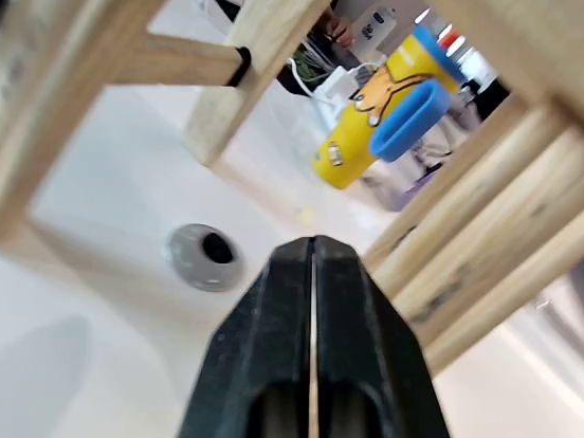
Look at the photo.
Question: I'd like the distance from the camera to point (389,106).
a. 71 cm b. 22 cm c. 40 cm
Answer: c. 40 cm

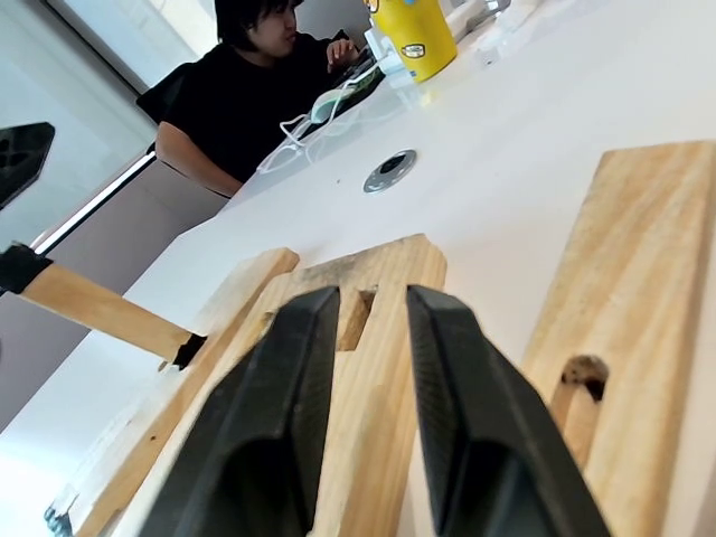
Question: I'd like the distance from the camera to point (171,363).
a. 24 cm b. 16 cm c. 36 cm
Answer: a. 24 cm

